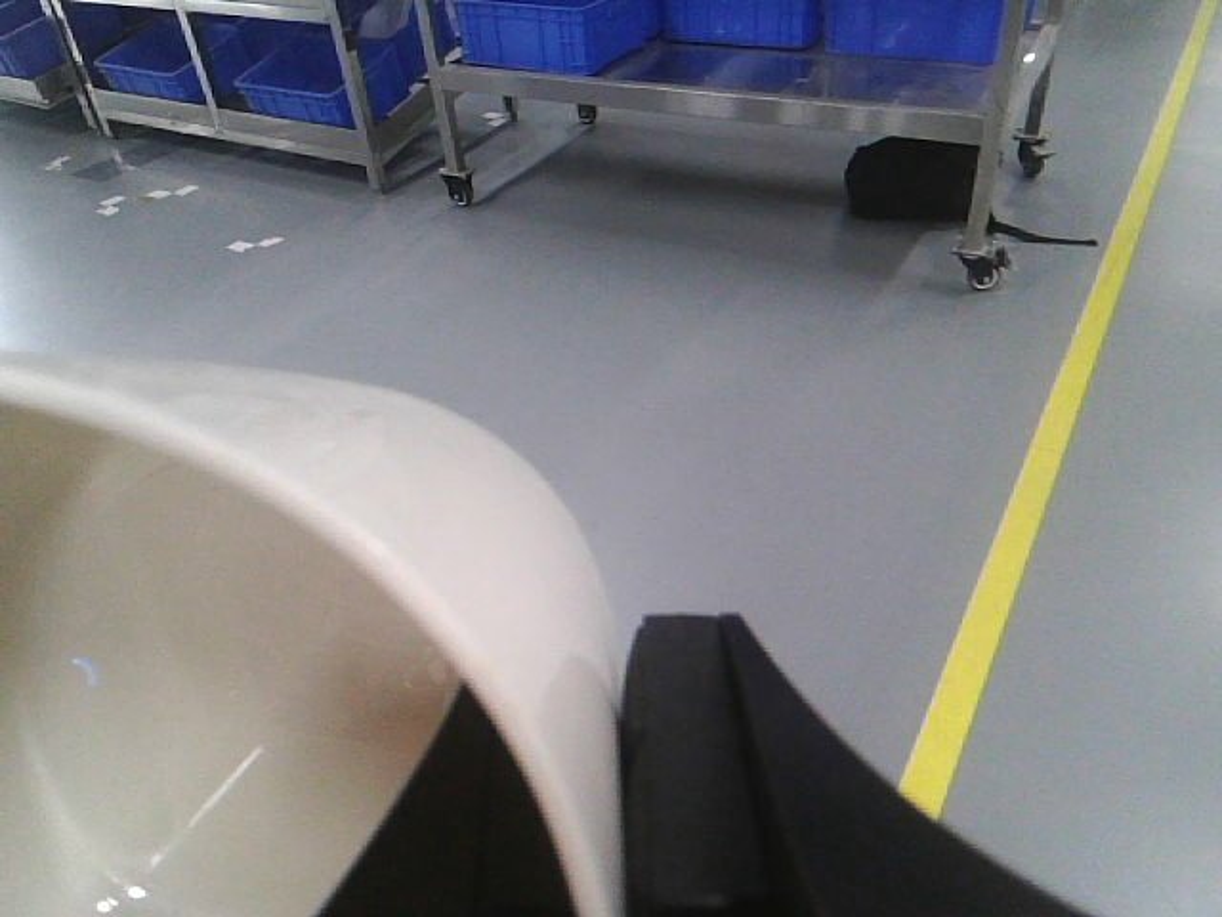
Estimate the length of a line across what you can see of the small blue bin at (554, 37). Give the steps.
Physical span ≈ 47.0 cm
Opposite edges: (463, 37), (644, 37)
Span in pixels = 644 - 463 = 181 px
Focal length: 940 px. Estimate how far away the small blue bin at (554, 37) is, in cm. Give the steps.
Distance = focal length * physical span / span in pixels = 940 * 47.0 / 181 = 244.1 cm
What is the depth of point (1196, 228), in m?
2.236
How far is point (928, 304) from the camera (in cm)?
205.5
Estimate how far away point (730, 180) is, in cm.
267.1
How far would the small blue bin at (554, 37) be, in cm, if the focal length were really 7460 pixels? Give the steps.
Distance = focal length * physical span / span in pixels = 7460 * 47.0 / 181 = 1937.1 cm
